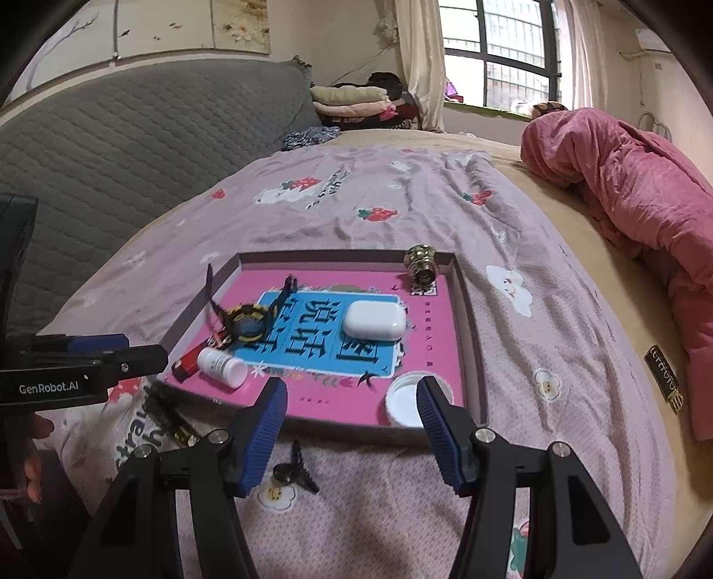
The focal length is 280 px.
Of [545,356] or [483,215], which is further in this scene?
[483,215]

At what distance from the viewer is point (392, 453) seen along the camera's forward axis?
179mm

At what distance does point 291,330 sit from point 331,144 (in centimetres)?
121.4

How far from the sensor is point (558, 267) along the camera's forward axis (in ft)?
0.98

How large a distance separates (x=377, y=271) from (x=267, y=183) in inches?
20.21

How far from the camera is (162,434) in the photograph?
19.8 centimetres

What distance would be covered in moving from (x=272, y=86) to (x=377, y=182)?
1.09 meters

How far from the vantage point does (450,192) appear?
0.54 meters

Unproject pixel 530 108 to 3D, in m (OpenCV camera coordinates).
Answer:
(1.764, -2.039, 1.730)

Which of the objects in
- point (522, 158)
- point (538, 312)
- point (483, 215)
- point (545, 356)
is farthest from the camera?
point (522, 158)

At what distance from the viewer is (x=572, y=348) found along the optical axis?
22.5 centimetres

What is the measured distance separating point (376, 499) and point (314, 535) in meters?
0.05

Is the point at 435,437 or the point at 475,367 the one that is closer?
the point at 435,437

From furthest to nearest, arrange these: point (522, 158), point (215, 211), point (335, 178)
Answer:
point (522, 158), point (335, 178), point (215, 211)

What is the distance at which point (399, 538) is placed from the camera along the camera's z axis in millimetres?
135

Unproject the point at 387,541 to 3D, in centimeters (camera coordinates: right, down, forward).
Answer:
(2.3, 15.4, 13.4)

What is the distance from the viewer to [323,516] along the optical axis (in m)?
0.15

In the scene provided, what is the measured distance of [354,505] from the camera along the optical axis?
0.516ft

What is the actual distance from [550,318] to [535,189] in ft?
1.89

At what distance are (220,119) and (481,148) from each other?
115.0 centimetres

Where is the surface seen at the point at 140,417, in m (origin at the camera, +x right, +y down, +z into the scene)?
(-0.221, 0.109, 0.203)

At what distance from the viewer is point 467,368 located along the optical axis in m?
0.21

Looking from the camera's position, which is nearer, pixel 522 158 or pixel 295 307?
pixel 295 307
